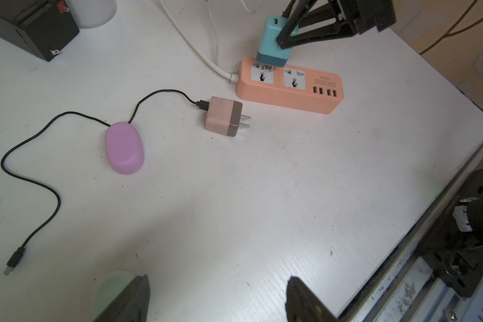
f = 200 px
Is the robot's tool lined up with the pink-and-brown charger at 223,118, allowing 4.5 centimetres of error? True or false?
True
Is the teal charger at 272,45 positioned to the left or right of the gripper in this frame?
Right
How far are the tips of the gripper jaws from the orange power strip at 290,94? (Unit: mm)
Roughly 270 millimetres
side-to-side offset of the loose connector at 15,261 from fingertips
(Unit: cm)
Left by 20.3 centimetres
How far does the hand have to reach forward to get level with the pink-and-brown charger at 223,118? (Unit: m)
Roughly 0.202 metres
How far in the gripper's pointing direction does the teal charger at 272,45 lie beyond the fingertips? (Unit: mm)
Roughly 241 millimetres
